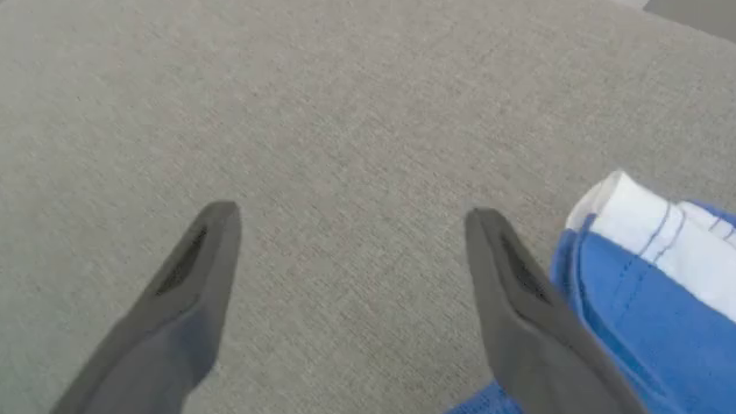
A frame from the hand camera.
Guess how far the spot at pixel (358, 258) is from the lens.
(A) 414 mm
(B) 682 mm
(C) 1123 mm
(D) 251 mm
(D) 251 mm

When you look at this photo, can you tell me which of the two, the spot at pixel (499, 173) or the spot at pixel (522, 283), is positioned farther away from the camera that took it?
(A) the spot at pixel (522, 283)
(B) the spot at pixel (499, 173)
(B) the spot at pixel (499, 173)

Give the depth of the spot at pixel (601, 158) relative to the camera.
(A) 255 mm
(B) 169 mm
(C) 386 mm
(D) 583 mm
(A) 255 mm

